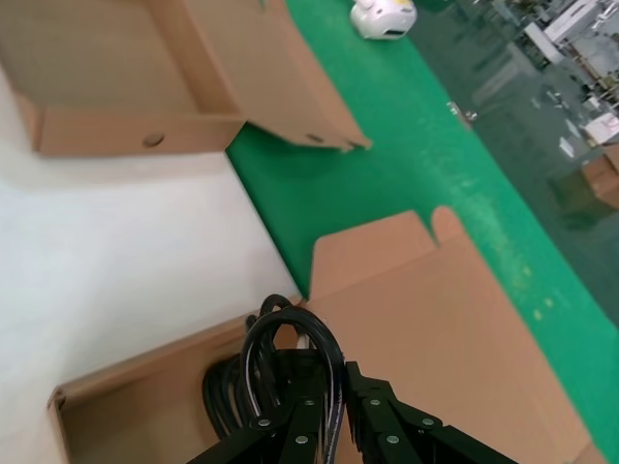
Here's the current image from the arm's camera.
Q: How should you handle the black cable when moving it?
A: Grip the whole coil gently and lift it slowly so the loops don't snag or kink.
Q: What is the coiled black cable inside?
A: An open cardboard box
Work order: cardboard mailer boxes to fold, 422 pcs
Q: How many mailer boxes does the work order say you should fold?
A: 422 pcs
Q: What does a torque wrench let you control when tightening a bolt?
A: The tightening torque
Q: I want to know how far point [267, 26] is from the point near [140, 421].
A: 52.4 cm.
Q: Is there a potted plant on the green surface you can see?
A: No
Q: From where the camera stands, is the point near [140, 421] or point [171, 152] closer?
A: The point near [140, 421].
